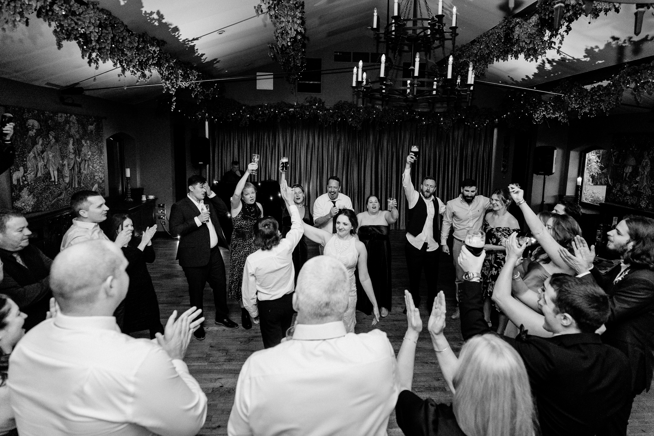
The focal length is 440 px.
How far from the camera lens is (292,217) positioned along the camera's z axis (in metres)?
3.13

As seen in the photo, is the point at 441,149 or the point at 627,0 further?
the point at 441,149

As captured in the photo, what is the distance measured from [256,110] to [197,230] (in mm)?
4966

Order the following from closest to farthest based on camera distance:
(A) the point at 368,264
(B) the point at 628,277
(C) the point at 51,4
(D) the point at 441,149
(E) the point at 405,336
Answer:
(E) the point at 405,336, (B) the point at 628,277, (C) the point at 51,4, (A) the point at 368,264, (D) the point at 441,149

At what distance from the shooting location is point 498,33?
17.2 feet

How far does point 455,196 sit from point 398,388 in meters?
9.40

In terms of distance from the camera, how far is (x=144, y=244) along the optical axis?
3.33 meters

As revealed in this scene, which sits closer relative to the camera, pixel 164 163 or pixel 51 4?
pixel 51 4

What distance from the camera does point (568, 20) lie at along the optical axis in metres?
3.78

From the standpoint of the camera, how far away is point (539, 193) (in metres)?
9.31

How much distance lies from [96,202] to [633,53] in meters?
5.81

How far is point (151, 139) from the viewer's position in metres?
8.45

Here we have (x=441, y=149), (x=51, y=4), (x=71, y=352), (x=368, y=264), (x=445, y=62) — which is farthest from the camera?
(x=441, y=149)

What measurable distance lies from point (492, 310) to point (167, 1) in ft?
14.3

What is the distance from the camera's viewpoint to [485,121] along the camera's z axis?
851 cm

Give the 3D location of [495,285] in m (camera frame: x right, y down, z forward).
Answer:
(0.80, 0.32, 2.08)

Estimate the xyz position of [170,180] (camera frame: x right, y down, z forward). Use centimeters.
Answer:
(-304, -73, 855)

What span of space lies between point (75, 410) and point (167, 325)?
0.35 m

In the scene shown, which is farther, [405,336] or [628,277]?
[628,277]

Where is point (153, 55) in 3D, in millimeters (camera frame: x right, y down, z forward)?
(-1864, -1754, 4734)

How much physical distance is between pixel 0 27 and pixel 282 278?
114 inches

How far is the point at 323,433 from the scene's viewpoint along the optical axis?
4.31ft

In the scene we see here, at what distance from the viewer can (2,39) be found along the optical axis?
3652mm
